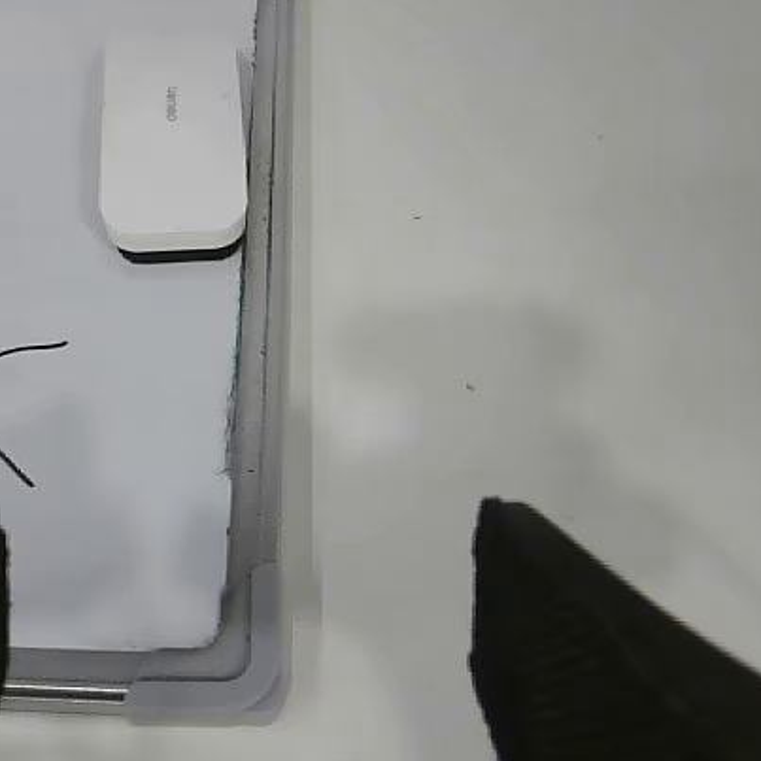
Does the white eraser located at (172, 157) measure less than 0.1 m from side to side? Write 1 for yes and 0 for no.

1

